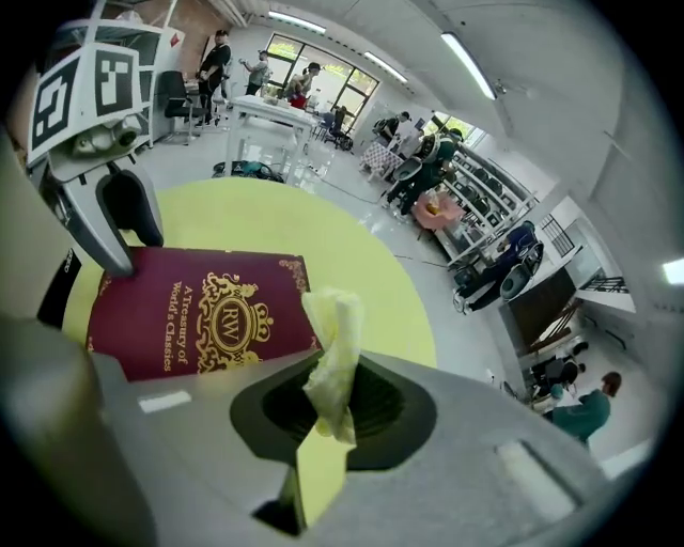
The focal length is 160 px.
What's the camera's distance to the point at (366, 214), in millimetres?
It's about 2111 millimetres away.

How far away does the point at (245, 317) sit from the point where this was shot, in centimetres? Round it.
It's roughly 12 centimetres from the lens.

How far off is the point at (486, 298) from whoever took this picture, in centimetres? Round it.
180 centimetres or so.

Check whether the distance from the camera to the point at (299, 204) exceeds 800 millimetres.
No.

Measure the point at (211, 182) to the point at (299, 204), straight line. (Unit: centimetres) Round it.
About 19 centimetres, straight-line.

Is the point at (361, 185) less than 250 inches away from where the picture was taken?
Yes.

